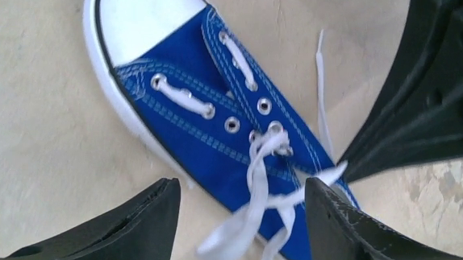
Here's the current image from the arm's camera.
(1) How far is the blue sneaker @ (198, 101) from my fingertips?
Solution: 8.0 cm
